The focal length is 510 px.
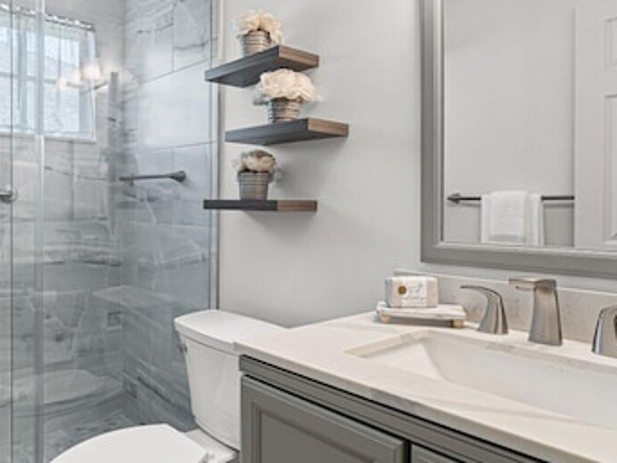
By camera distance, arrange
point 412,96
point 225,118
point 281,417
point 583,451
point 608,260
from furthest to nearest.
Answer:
point 225,118
point 412,96
point 608,260
point 281,417
point 583,451

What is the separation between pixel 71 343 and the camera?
7.11 ft

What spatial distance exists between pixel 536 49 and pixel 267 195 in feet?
2.82

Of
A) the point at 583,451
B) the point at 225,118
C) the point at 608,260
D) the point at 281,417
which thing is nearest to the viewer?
the point at 583,451

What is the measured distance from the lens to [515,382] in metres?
1.07

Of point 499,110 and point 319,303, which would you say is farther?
point 319,303

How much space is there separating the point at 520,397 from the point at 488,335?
140 millimetres

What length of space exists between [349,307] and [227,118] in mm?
920

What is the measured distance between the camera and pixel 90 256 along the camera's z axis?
7.36 ft

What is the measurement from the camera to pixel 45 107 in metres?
2.06

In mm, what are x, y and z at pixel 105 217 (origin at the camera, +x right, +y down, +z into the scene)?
(-966, -68, 2283)

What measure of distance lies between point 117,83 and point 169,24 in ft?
1.20

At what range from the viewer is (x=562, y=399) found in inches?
40.1

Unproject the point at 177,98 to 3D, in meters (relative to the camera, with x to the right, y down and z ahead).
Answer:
(-0.58, -0.58, 2.14)

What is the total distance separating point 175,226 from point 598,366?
1.62 m

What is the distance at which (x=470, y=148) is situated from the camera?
1311 mm

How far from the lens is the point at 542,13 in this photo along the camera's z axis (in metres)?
1.22

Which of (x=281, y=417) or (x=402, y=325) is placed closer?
(x=281, y=417)

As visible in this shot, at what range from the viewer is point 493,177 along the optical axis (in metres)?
1.28

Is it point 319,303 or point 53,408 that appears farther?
point 53,408

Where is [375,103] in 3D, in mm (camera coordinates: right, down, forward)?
(176, -361, 1484)

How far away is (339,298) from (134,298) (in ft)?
3.86

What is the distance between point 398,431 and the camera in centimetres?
79
